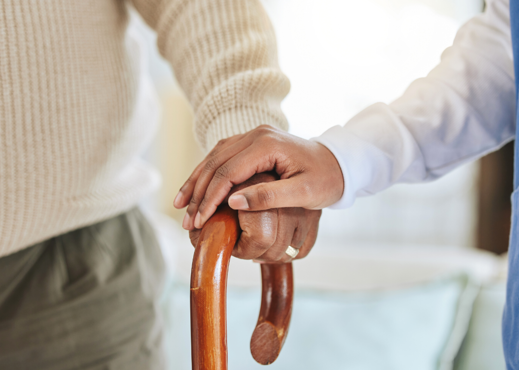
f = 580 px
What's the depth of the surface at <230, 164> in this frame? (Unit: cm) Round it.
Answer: Roughly 56 cm from the viewpoint.
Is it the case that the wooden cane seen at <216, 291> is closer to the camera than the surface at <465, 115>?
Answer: yes
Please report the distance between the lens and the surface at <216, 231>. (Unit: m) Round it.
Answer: Approximately 0.52 m.
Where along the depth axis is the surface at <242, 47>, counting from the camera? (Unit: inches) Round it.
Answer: Depth: 27 in.
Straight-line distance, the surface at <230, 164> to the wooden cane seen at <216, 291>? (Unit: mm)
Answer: Just about 124 mm.
